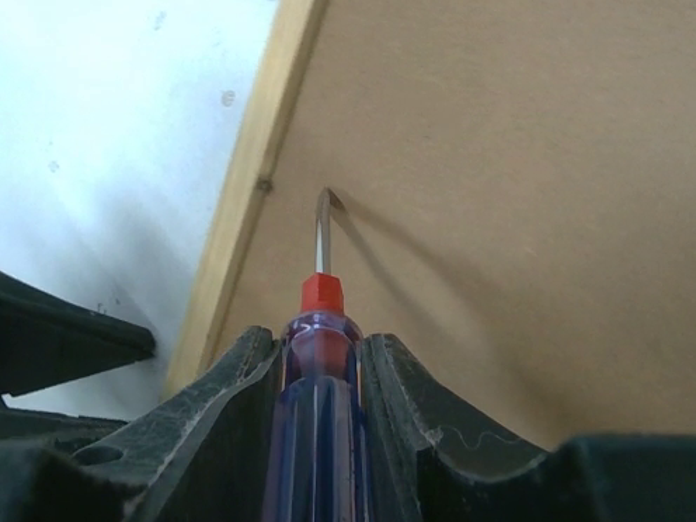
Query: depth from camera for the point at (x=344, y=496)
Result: approx. 10.6 cm
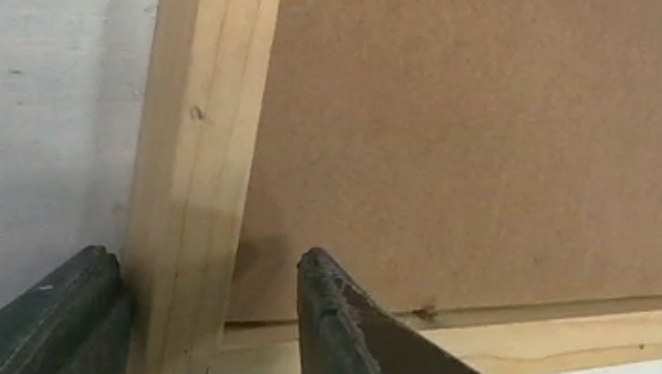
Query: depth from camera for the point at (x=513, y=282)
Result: approx. 20.5 cm
